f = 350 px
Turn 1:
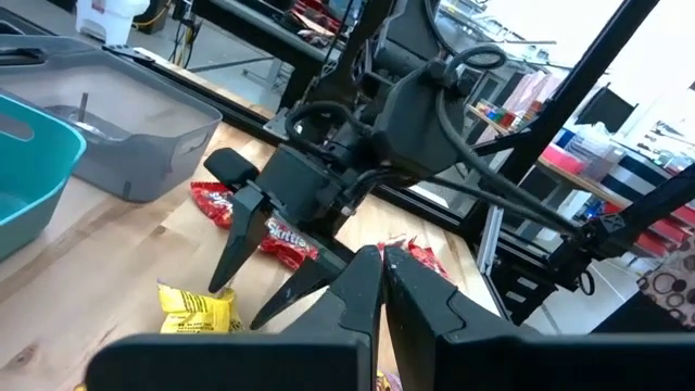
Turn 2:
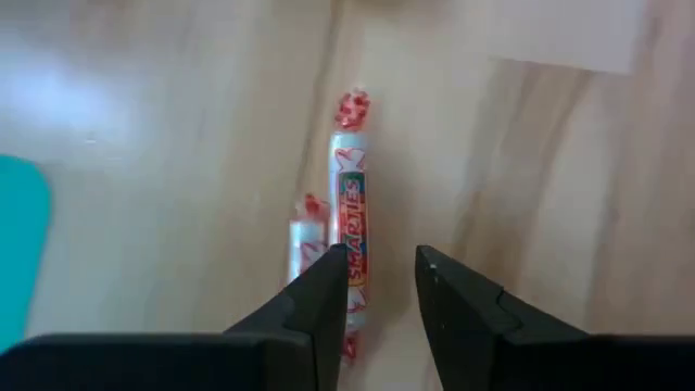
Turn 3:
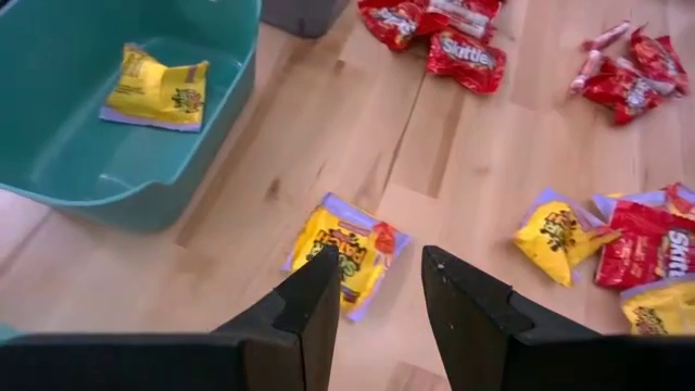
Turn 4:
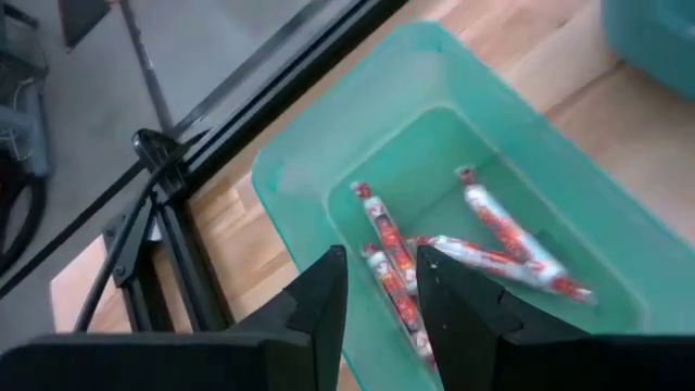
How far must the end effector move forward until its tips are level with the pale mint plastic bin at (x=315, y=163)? 12.7cm.
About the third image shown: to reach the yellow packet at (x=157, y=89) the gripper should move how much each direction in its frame Left 16.2cm, up 4.2cm, forward 19.1cm.
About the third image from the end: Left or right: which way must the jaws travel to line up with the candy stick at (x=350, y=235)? Left.
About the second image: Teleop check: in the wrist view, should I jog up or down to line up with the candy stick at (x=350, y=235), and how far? Up 0.5cm.
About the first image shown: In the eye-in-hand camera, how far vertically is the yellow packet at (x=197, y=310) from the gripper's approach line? Down 10.5cm.
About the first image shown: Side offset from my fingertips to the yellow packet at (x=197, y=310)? Left 12.0cm.
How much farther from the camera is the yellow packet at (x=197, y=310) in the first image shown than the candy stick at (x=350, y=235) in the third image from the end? 13.5cm.
